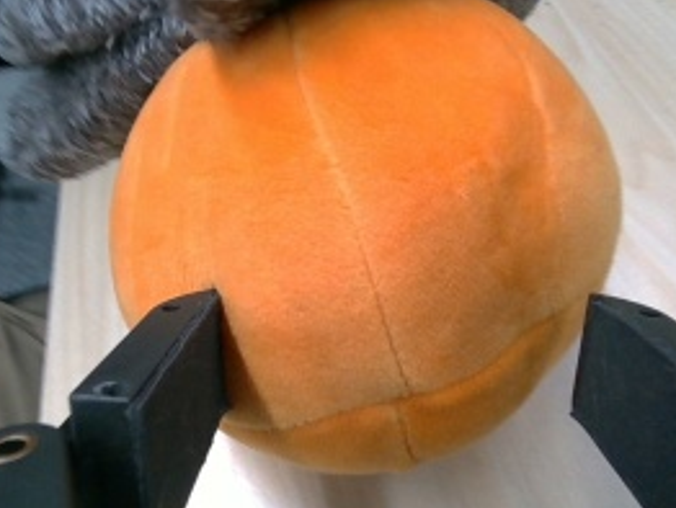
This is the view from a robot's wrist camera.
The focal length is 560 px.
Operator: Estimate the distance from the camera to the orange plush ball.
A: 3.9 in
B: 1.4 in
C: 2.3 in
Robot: A: 3.9 in
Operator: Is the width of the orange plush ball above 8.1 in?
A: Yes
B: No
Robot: B: No
